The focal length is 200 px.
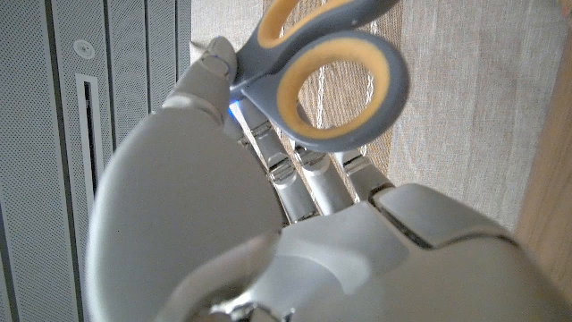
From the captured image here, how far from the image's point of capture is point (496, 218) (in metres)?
0.381

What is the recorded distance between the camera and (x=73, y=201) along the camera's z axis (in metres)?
0.944

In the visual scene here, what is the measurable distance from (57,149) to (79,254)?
482 mm

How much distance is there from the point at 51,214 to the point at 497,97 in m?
1.536

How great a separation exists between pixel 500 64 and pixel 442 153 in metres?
0.166

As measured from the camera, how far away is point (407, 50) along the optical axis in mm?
408

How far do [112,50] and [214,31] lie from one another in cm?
79.8

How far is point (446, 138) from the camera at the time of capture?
397mm

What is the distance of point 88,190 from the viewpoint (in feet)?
3.249

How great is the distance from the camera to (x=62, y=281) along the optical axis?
94.0 centimetres

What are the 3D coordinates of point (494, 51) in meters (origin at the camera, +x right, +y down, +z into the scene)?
(0.385, -0.190, 0.360)

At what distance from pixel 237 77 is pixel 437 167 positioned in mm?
458

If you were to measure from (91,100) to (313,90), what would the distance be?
3.628ft

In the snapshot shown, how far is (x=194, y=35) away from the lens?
0.619 m

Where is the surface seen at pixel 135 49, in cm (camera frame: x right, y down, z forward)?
(-80.4, -59.0, 109.6)

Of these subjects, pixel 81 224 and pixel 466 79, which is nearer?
pixel 466 79

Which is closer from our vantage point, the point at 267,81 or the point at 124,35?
the point at 267,81

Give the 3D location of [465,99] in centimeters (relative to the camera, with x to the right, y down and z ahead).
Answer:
(35.1, -11.7, 38.1)

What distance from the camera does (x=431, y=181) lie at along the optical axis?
1.356 ft

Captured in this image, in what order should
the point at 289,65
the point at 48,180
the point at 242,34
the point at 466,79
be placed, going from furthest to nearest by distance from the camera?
the point at 48,180, the point at 242,34, the point at 466,79, the point at 289,65

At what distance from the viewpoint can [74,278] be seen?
38.55 inches

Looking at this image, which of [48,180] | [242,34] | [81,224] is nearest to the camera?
[242,34]

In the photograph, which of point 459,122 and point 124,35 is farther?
point 124,35
